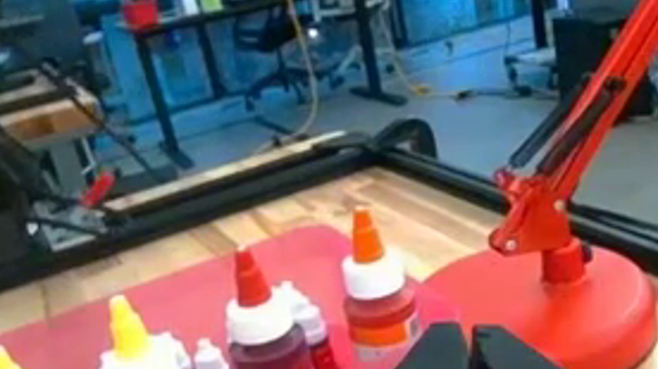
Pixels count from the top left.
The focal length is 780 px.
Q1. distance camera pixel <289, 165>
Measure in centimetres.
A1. 87.4 centimetres

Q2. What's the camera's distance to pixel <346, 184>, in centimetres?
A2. 82.8 centimetres

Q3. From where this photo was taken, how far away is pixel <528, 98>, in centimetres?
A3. 389.7 centimetres

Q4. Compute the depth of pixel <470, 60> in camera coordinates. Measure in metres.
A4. 4.655 metres

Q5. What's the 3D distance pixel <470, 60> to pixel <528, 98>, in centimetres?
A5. 83.2 centimetres

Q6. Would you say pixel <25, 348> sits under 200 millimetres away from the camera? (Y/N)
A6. N

